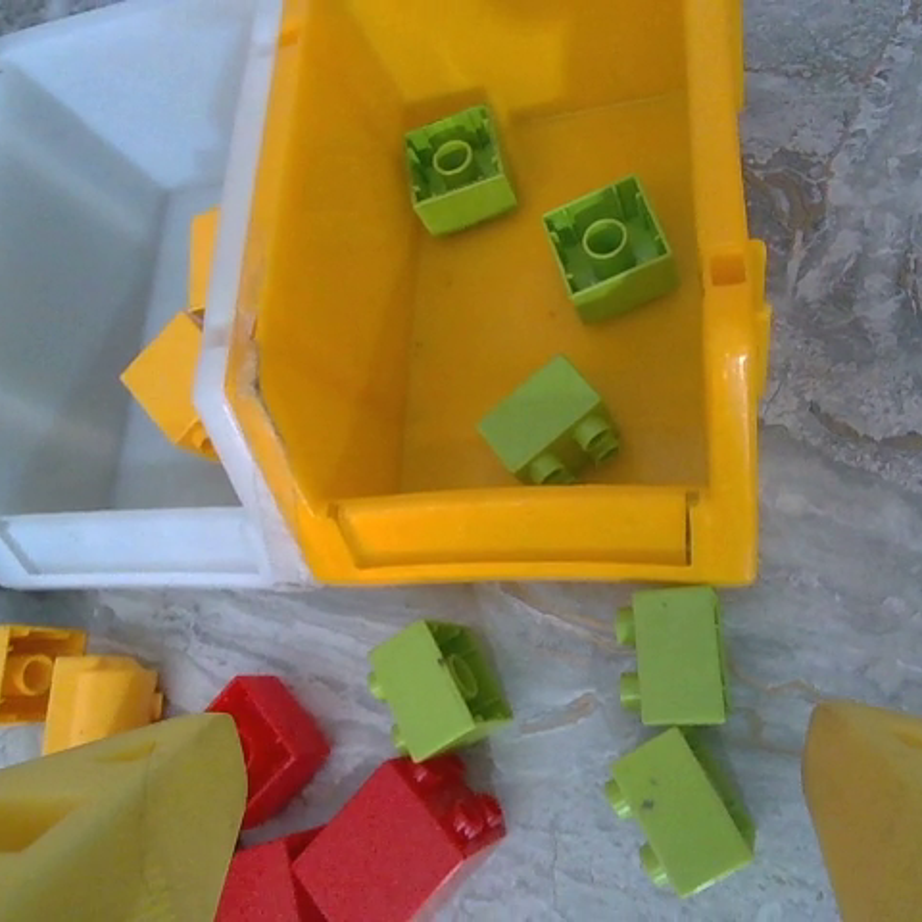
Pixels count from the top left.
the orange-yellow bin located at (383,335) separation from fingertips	16.7 centimeters.
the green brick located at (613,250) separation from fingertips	17.4 centimeters.
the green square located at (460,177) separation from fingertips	19.9 centimeters.
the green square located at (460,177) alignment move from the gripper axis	1.8 centimeters left and 5.2 centimeters up.
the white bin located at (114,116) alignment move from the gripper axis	14.7 centimeters left and 7.0 centimeters up.
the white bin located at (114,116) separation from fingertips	28.2 centimeters.
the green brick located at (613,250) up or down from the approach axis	Up.
